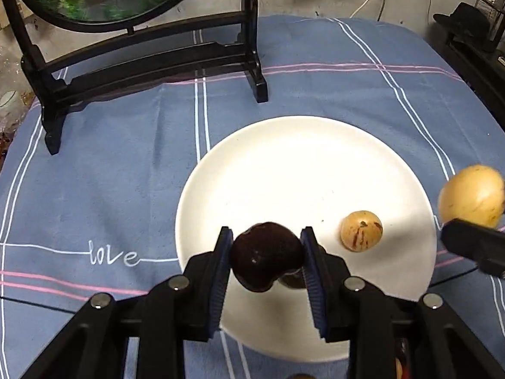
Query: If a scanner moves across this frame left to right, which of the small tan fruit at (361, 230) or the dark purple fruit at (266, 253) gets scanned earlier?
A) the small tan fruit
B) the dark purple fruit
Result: B
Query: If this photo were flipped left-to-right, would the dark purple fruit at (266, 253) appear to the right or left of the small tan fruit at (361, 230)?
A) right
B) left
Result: A
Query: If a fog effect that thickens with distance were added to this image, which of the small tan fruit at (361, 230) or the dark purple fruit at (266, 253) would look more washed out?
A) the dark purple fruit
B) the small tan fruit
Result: B
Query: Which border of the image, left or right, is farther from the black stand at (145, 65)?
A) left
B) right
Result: B
